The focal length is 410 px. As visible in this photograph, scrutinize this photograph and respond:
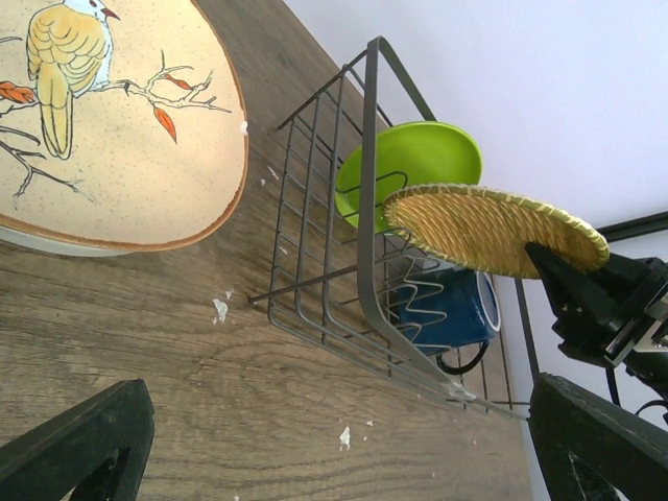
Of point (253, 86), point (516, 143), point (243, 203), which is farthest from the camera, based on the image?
point (516, 143)

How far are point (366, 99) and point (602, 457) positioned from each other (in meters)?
0.262

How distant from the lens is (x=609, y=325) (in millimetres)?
307

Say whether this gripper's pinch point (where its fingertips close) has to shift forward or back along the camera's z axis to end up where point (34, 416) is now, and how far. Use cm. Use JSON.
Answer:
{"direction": "forward", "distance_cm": 8.0}

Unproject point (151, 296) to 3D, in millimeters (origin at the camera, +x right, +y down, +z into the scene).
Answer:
(-107, 25, 235)

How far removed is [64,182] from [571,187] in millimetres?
813

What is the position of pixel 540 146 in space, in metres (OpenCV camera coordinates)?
(0.333, -0.177, 0.669)

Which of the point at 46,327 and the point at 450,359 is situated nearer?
the point at 46,327

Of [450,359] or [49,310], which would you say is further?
[450,359]

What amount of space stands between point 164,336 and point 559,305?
31.8 cm

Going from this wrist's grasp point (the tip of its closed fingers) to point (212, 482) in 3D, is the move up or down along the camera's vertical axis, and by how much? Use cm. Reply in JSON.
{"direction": "down", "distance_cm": 9.8}

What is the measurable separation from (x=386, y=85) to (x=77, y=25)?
16.73 inches

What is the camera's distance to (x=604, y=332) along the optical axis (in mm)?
311

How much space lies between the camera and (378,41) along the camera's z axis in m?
0.322

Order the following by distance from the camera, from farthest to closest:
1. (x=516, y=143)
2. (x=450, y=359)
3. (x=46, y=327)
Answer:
1. (x=516, y=143)
2. (x=450, y=359)
3. (x=46, y=327)

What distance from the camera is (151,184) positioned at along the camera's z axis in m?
0.226

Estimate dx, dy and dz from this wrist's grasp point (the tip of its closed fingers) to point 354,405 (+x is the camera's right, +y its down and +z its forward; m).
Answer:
(0.014, 0.102, 0.274)

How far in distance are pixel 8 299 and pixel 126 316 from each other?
54 millimetres

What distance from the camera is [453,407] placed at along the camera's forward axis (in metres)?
0.553

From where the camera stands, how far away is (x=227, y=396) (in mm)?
259

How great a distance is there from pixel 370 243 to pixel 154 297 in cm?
12.8

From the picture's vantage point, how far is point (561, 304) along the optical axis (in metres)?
0.354

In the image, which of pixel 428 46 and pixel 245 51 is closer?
pixel 245 51

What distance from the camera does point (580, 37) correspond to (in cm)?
49.5

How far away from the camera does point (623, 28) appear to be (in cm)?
48.4

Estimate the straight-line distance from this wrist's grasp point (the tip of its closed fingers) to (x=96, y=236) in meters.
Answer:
0.147

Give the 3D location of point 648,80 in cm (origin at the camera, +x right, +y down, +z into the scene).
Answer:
(42.1, -23.5, 54.9)
